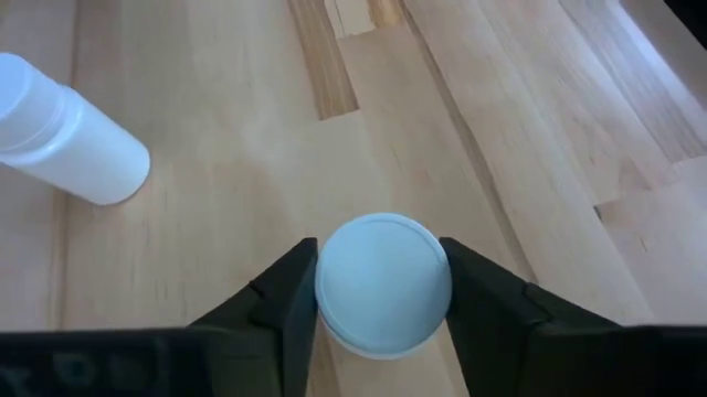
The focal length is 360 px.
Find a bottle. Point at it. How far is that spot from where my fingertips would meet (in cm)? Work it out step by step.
Where the fingertips would meet: pixel (385, 259), depth ≈ 10.9 cm
Bottle: pixel (64, 143), depth ≈ 14.6 cm
Ahead = object depth − fingertip depth = 14.6 − 10.9 = 3.7 cm
Right of the fingertips ≈ -12.7 cm
Down from the fingertips ≈ -4.1 cm
Total distance = √(ahead² + right² + down²) = √(3.7² + (-12.7)² + (-4.1)²) = 13.8 cm
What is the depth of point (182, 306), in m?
0.166
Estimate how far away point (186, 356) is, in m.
0.034
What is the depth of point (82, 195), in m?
0.178
